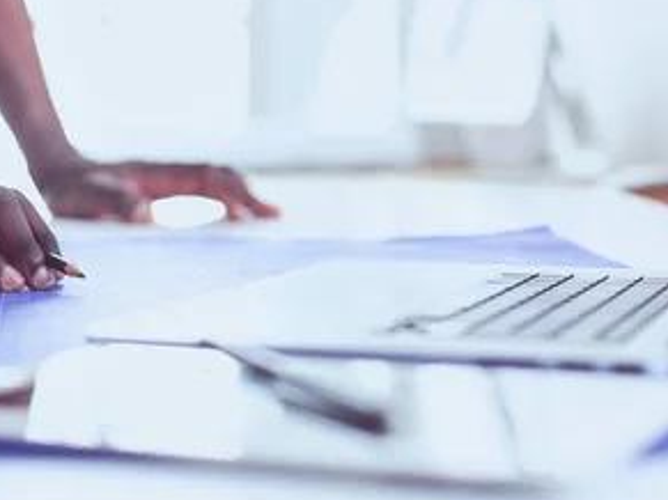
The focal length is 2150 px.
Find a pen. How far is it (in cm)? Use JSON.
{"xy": [306, 391], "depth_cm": 104.0}
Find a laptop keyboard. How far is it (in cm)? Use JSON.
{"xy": [549, 308], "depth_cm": 123.8}
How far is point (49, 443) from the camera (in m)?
1.00
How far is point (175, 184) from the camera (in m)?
1.88
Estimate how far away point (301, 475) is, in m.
0.98
